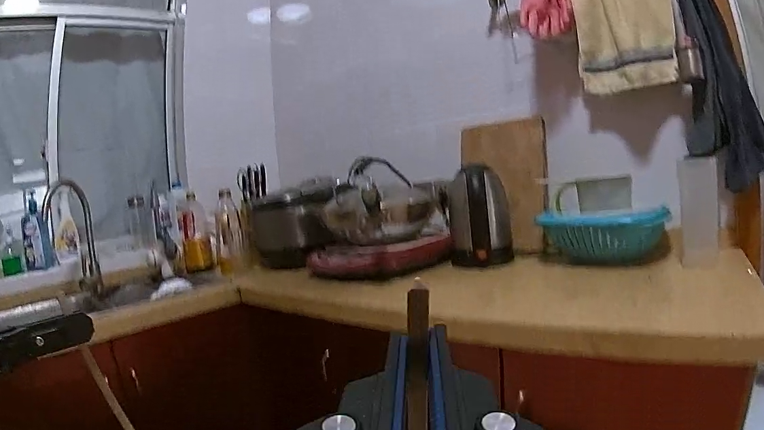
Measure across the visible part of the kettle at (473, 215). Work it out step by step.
True size ≈ 13.8 cm
Edges: (449, 217), (509, 213)
Apparent size = √((509 − 449)² + (217 − 213)²) = 60 px
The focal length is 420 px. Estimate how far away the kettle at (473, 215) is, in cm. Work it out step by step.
Distance = focal length × true size / apparent size = 420 × 13.8 / 60 = 96.6 cm
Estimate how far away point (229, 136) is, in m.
1.58
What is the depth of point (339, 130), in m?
1.50
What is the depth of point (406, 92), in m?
1.30
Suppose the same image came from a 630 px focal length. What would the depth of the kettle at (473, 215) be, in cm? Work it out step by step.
Distance = focal length × true size / apparent size = 630 × 13.8 / 60 = 144.9 cm
